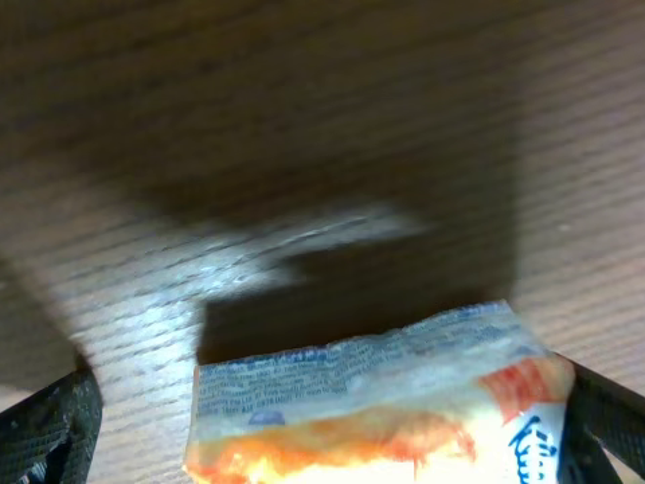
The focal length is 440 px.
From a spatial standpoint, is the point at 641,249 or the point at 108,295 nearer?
the point at 108,295

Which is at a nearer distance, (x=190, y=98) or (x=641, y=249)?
(x=190, y=98)

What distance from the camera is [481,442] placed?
0.258 ft

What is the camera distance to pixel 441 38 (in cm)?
7.5

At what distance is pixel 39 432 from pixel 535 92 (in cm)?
10.8

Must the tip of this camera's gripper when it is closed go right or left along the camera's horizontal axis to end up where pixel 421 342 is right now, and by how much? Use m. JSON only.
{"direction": "right", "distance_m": 0.026}

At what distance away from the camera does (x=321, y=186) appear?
0.083 metres

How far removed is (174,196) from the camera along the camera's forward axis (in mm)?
79

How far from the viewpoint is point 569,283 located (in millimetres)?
106

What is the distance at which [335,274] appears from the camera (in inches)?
3.65

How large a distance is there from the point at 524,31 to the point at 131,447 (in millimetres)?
123

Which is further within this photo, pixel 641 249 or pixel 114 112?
pixel 641 249

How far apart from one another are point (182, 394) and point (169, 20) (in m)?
0.078

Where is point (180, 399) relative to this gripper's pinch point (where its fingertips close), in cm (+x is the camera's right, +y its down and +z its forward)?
(-2.9, 0.3, 0.6)

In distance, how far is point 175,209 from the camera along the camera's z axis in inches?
3.14

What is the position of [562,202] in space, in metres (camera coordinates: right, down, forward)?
(0.051, -0.008, 0.095)

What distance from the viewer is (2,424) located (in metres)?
0.068

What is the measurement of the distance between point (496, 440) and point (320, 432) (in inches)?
1.25

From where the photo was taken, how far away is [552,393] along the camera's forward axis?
0.083 m

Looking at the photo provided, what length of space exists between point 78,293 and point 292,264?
4.3 centimetres

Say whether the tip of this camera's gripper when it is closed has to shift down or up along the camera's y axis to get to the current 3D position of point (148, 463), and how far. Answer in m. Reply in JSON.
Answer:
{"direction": "down", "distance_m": 0.022}

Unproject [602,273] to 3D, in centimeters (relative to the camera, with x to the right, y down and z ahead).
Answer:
(6.7, 0.8, 10.6)

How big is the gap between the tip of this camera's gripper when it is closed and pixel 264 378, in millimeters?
11

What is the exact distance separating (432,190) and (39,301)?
8.1 cm

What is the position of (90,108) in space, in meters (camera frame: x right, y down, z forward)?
(-0.038, -0.022, 0.069)
